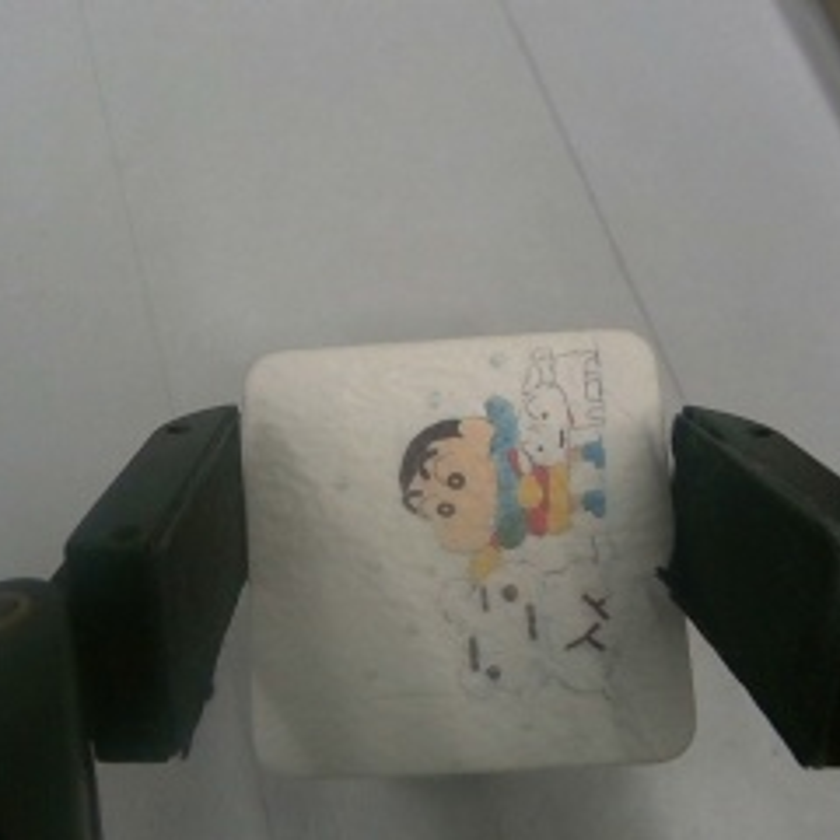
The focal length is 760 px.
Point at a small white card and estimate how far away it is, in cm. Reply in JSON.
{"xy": [470, 624], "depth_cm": 8.5}
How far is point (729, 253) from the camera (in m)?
0.152
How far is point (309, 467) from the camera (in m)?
0.088
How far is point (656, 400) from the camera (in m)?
0.089
